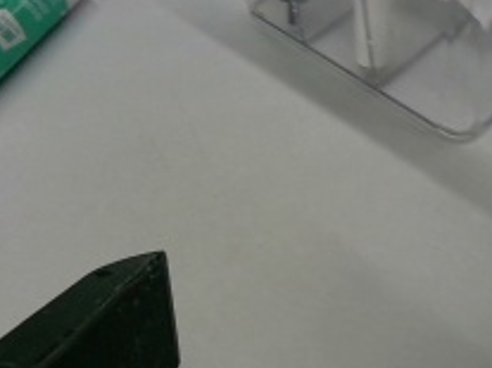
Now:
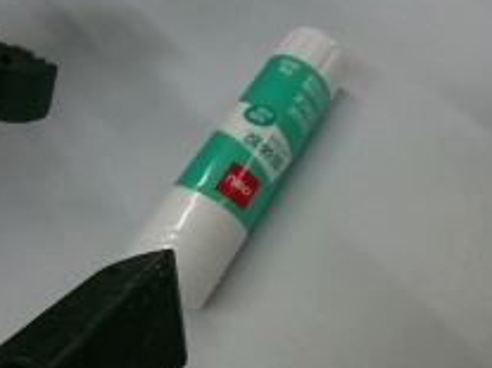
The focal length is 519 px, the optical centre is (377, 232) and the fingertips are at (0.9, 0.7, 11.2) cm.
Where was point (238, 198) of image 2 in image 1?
out of view
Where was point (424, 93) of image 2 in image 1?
out of view
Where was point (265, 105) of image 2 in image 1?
out of view
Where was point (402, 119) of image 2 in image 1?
[123, 15]
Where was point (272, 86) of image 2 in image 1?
out of view
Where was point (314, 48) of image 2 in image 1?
out of view
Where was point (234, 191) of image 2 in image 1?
out of view
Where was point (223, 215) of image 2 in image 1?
out of view
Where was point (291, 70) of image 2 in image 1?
out of view
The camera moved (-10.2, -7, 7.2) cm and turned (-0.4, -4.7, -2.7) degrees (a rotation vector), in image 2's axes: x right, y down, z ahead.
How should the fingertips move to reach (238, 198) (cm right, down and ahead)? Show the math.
Match in image 1: out of view, so can't triangulate
Depth ≈ 14.6 cm
Right of the camera = (x - centre x) * depth / focal length = (238 - 377) * 14.6 / 519 = -3.9 cm
Down from the camera = (y - centre y) * depth / focal length = (198 - 232) * 14.6 / 519 = -1.0 cm
From the fingertips = (right, down, depth) - fingertips = (-3.9, -1.0, 14.6) - (0.9, 0.7, 11.2) = (-4.8, -1.7, 3.4) cm
Between the fingers? no
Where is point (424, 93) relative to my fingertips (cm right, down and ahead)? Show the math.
Match in image 1: out of view, so can't triangulate
Depth ≈ 18.2 cm
Right of the camera = (x - centre x) * depth / focal length = (424 - 377) * 18.2 / 519 = 1.6 cm
Down from the camera = (y - centre y) * depth / focal length = (93 - 232) * 18.2 / 519 = -4.9 cm
From the fingertips = (right, down, depth) - fingertips = (1.6, -4.9, 18.2) - (0.9, 0.7, 11.2) = (0.7, -5.6, 7.0) cm
Between the fingers? no
